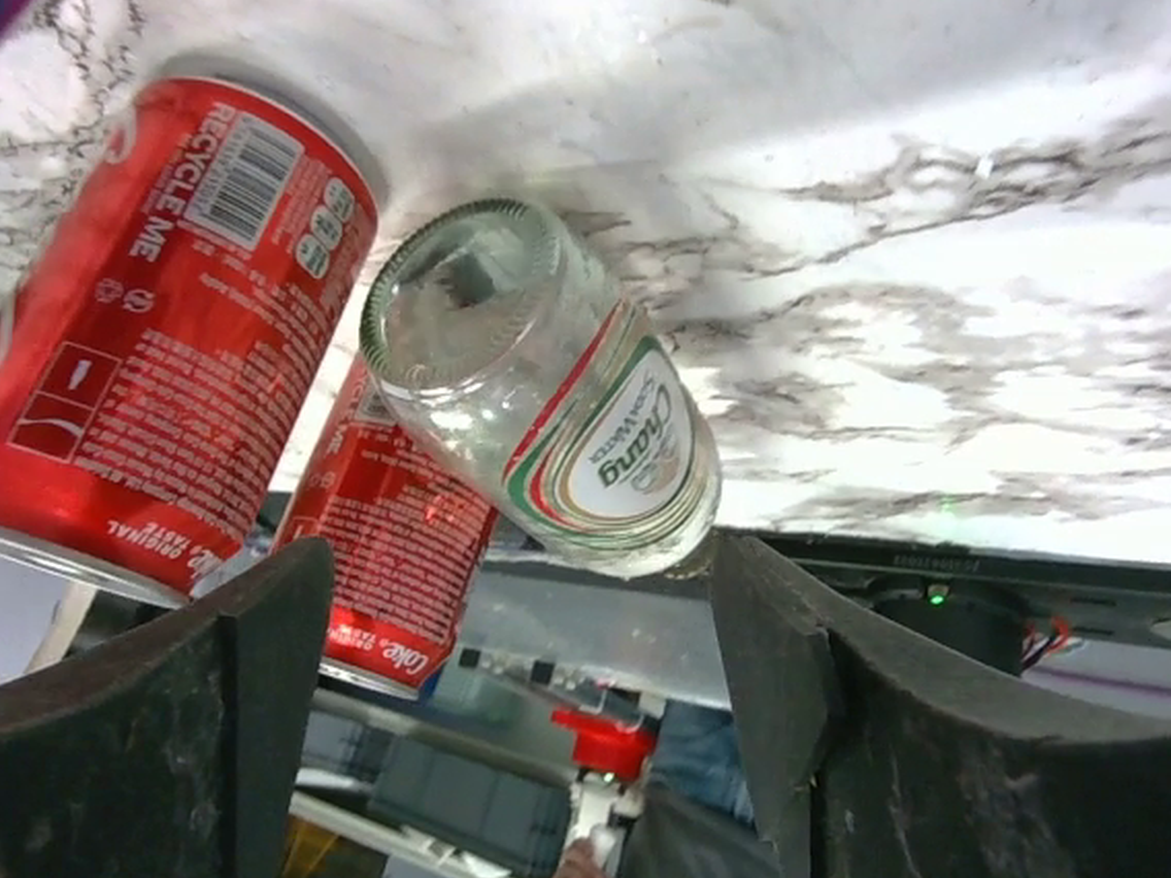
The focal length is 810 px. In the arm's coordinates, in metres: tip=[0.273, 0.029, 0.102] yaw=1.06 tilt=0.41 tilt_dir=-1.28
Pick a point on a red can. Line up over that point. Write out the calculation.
Red can: pixel (110, 433)
Where the gripper would land: (641, 173)
Offset right in the picture ≈ -0.083 m
Offset up in the picture ≈ 0.001 m
Picture right, in the arm's axes = (cos(yaw), sin(yaw)) = (cos(1.06), sin(1.06)) = (0.489, 0.872)
Picture up, in the arm's axes = (-sin(yaw), cos(yaw)) = (-0.872, 0.489)
Move = offset right · picture right + offset up · picture up = -0.083 · (0.489, 0.872) + 0.001 · (-0.872, 0.489) = (-0.041, -0.072) m
Goal = tip + move = (0.273, 0.029) + (-0.041, -0.072) = (0.232, -0.043) m
Length of the move = √((-0.041)² + (-0.072)²) = 0.083 m
Lined up before the move (within 0.02 m)? 0.083 ≥ 0.02, so no
